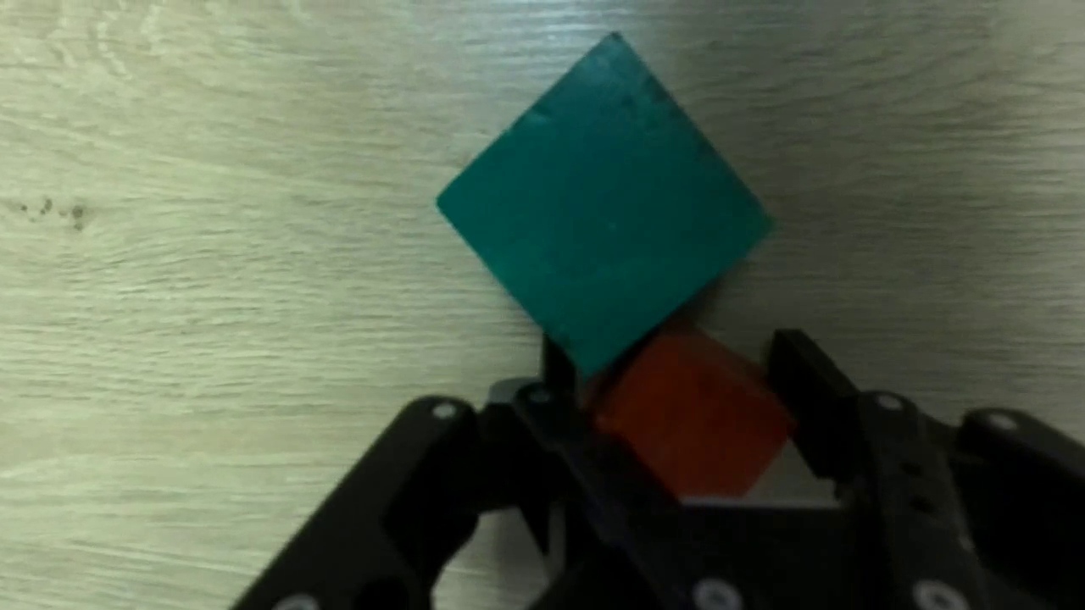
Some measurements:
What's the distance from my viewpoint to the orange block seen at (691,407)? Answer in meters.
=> 0.14 m
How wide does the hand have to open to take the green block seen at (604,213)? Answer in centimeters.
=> 5 cm
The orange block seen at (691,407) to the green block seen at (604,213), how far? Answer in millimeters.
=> 52 mm
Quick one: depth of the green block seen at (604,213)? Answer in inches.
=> 5 in
